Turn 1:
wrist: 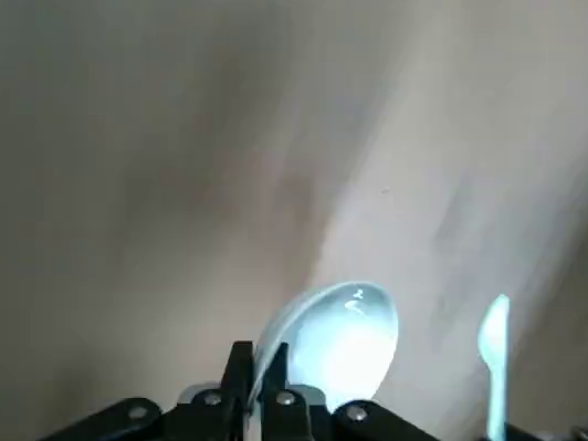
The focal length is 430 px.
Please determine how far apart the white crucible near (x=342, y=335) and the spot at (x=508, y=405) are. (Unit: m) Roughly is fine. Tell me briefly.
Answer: Straight line: 0.57 m.
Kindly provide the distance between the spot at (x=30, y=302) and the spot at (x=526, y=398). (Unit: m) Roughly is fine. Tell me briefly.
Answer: The distance is about 0.66 m.
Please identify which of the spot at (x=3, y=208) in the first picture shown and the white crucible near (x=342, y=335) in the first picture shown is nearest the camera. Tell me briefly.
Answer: The white crucible near (x=342, y=335) in the first picture shown, by the look of it.
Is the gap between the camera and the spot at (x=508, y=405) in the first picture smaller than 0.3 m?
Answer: no
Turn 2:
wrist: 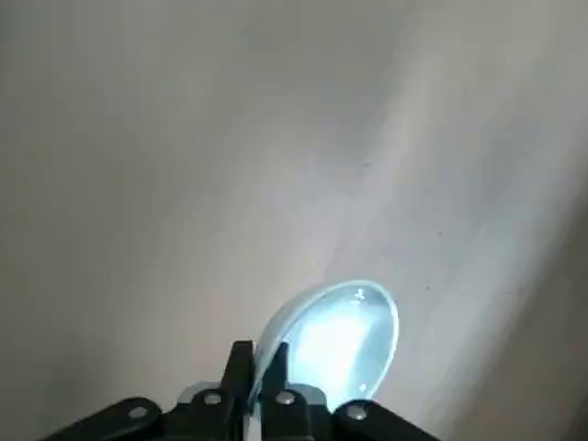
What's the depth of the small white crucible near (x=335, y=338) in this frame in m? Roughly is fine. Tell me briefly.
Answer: Approximately 0.18 m.
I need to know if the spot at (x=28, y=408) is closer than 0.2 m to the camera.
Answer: no
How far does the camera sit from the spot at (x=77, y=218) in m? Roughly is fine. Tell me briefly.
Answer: Roughly 0.26 m from the viewpoint.
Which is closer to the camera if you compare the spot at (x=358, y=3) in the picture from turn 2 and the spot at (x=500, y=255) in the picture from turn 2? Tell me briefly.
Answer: The spot at (x=358, y=3) in the picture from turn 2 sits closer.
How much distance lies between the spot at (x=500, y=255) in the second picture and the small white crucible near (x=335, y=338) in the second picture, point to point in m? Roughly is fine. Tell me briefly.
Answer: My estimate is 0.37 m.
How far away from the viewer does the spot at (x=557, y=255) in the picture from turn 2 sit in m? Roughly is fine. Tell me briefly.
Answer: 0.53 m, roughly.
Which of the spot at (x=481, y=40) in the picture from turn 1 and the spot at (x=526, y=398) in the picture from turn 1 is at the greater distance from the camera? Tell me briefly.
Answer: The spot at (x=526, y=398) in the picture from turn 1 is deeper.
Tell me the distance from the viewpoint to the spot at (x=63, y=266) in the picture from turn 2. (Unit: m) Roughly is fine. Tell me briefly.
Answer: I'd estimate 0.27 m.
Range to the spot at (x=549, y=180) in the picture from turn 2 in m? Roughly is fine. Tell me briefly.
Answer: It's about 0.47 m away.
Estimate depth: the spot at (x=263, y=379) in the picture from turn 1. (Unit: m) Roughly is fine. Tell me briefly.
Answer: Close to 0.12 m.
